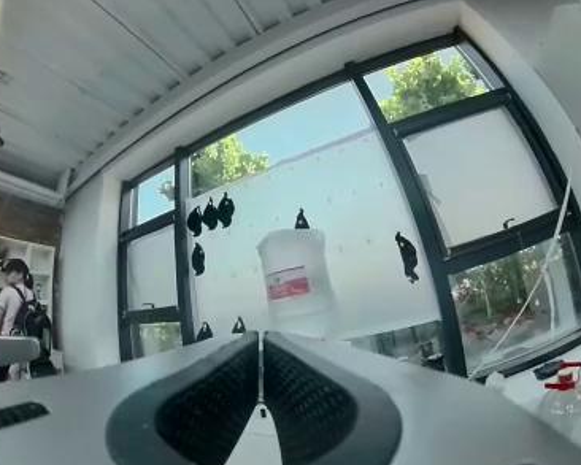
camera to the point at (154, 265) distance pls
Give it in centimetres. 200.3 cm, roughly.
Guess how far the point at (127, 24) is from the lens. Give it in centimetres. Its depth is about 110.9 cm.
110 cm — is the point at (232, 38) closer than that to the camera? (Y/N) N
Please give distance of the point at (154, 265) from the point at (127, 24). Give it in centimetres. Best guess: 203.4 cm.
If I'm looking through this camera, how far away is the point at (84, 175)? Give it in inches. Roughly 88.1 in.
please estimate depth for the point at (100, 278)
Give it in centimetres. Maybe 193.0 cm.
